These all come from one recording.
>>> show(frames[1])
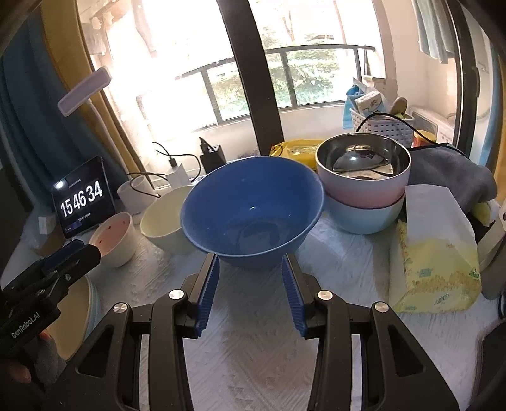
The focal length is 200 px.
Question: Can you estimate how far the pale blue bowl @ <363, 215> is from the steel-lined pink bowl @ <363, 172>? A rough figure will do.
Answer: 2 inches

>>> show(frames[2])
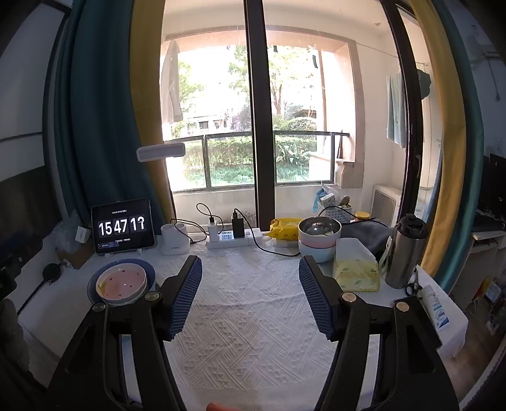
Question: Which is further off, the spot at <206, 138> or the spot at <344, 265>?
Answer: the spot at <206, 138>

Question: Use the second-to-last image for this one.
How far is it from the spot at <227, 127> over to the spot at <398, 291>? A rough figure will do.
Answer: 73 inches

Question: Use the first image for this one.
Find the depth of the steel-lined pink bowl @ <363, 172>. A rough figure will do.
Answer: 8 inches

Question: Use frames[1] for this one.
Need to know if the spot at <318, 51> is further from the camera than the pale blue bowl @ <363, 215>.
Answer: yes

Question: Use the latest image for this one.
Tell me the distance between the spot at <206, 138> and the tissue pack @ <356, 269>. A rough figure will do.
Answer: 78 inches

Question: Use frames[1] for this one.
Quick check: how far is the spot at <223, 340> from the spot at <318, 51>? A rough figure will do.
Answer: 83 inches

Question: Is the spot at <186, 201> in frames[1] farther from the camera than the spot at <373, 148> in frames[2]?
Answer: no

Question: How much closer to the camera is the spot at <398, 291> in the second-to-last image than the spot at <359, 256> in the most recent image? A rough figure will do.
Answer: 11 inches

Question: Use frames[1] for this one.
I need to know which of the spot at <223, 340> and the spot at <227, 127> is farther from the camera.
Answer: the spot at <227, 127>

